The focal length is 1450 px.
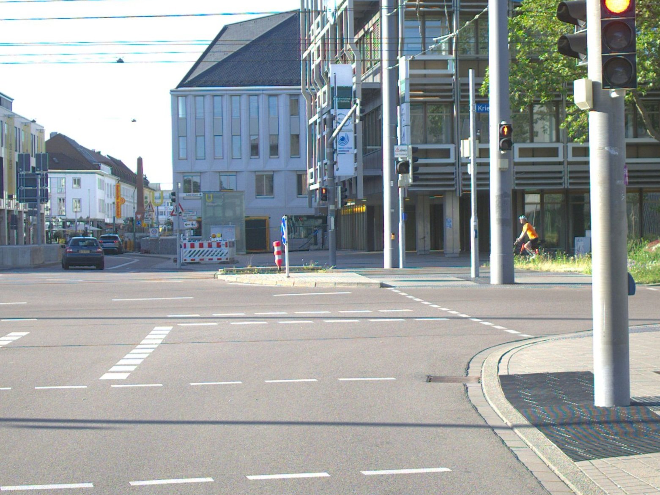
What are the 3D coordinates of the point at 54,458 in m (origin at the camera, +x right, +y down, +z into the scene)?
(-1.74, 1.33, 9.17)

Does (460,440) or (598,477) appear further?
(460,440)

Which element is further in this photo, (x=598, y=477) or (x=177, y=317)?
(x=177, y=317)

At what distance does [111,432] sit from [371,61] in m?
57.5

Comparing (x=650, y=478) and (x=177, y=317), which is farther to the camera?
(x=177, y=317)

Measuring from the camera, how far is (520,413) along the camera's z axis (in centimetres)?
1141

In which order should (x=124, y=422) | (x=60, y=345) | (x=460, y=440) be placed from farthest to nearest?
(x=60, y=345)
(x=124, y=422)
(x=460, y=440)

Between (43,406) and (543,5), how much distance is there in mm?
50691

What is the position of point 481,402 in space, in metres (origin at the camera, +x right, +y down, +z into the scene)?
(1.26, 1.28, 12.08)

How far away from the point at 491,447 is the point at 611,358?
594 cm

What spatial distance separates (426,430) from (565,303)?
14468 millimetres

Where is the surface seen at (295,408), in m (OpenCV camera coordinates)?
(-0.28, 1.28, 11.54)

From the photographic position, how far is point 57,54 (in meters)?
36.3

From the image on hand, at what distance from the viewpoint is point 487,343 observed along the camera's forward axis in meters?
17.6

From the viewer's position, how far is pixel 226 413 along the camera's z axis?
11.3 meters

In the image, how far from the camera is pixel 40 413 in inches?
442

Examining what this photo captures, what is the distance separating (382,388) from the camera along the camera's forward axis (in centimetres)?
1306

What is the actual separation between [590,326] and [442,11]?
47796 millimetres

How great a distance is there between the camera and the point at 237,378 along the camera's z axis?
13636 millimetres

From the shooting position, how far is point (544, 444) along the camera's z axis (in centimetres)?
984

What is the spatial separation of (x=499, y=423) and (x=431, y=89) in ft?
185

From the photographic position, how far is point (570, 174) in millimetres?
67205

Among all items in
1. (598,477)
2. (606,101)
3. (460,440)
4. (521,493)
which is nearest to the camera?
(521,493)
